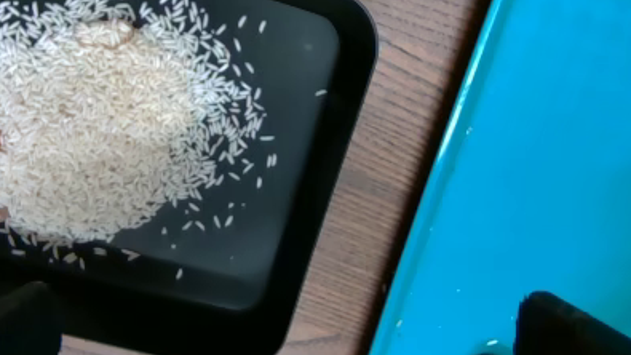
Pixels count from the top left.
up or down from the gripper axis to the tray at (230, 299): down
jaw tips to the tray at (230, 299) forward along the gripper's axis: 142 millimeters
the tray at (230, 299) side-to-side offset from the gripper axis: 32 millimeters left
